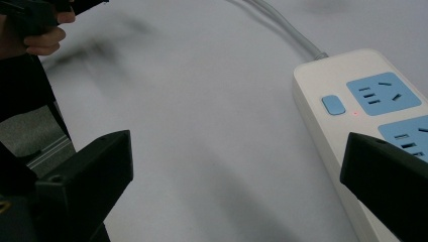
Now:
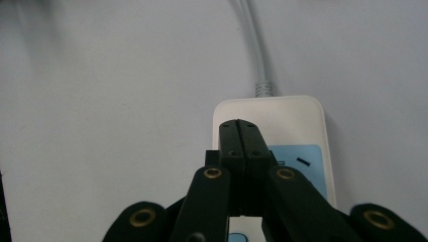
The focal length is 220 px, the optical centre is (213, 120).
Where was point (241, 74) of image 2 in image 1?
[295, 61]
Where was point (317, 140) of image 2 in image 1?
[388, 69]
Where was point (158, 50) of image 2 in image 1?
[218, 62]
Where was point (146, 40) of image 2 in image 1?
[205, 58]
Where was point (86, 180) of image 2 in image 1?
[177, 165]
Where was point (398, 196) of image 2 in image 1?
out of view
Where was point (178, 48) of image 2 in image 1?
[235, 58]
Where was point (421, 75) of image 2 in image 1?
out of view
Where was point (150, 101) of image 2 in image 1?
[223, 94]
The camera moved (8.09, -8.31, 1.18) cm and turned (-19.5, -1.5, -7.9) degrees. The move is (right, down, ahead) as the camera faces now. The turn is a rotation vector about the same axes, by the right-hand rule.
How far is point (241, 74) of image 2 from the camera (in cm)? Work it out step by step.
Match in image 1: (295, 61)
Lens distortion: small
Corrected for the turn = (295, 61) rotated by (19.5, 1.5, 7.9) degrees = (330, -17)
Shift in y = -17 - 74 = -91 px
Pixels from centre = -17 - 120 = -137 px
Depth = (focal length × move down - pixels from centre × move ahead) / shift = (220 × (-8.31) - (-137) × 1.18) / (-91) = (-1828.2 - (-161.66)) / (-91) = -1666.54 / (-91) = 18.3 cm
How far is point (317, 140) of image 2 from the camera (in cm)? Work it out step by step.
Match in image 1: (388, 69)
Lens distortion: small
Corrected for the turn = (388, 69) rotated by (19.5, 1.5, 7.9) degrees = (434, 9)
Shift in y = 9 - 140 = -131 px
Pixels from centre = 9 - 120 = -111 px
Depth = (focal length × move down - pixels from centre × move ahead) / shift = (220 × (-8.31) - (-111) × 1.18) / (-131) = (-1828.2 - (-130.98)) / (-131) = -1697.22 / (-131) = 13.0 cm
